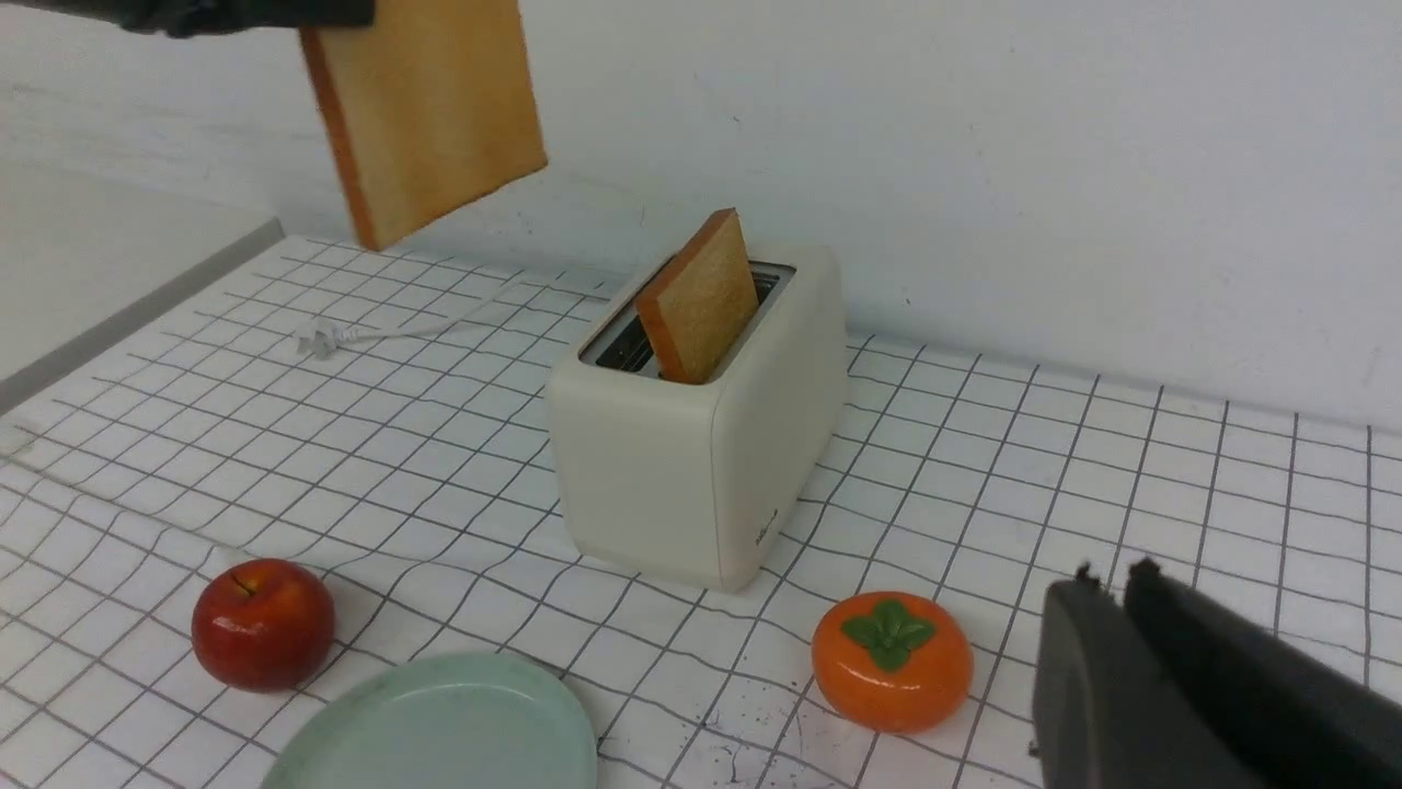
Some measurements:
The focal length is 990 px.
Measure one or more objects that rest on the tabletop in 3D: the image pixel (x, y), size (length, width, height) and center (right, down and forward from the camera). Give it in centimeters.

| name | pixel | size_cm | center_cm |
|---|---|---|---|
| orange persimmon | [898, 662] | [7.7, 7.0, 5.7] | [10.4, 15.7, 54.5] |

